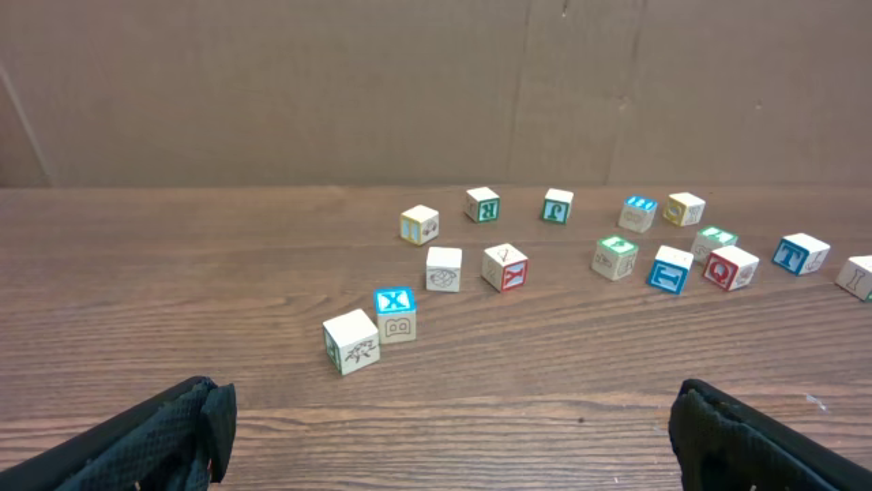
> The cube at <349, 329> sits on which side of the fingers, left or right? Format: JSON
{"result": "left"}
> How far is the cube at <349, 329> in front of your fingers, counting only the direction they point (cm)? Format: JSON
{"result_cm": 18.7}
